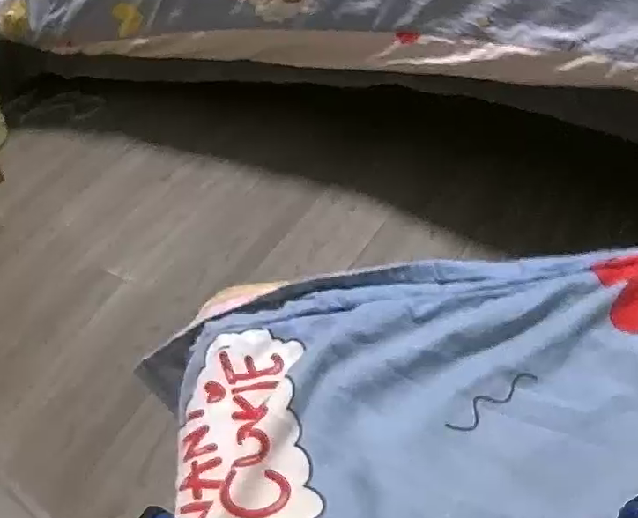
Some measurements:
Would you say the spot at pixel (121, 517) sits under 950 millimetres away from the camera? yes
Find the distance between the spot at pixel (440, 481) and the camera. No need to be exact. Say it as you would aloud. two hundred fifty-two millimetres
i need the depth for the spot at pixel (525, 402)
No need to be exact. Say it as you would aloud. two hundred seventy-seven millimetres
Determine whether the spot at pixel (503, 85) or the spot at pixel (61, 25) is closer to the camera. the spot at pixel (503, 85)
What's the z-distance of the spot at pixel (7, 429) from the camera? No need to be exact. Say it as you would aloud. six hundred fifteen millimetres
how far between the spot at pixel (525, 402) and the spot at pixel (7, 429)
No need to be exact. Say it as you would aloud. six hundred forty-nine millimetres
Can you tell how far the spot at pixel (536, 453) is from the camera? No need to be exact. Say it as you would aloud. two hundred fifty-five millimetres
